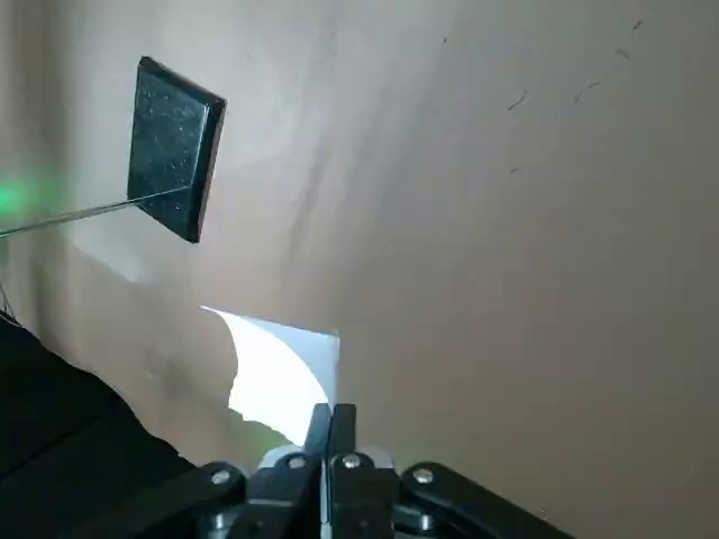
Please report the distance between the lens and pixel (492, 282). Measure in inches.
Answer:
approximately 17.7in
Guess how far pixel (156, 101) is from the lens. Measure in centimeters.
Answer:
approximately 54.1cm
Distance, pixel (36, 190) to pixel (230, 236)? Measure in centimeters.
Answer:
approximately 43.7cm
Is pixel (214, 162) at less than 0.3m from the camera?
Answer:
no
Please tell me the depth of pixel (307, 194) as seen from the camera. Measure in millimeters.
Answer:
approximately 512mm
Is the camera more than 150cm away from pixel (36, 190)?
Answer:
no
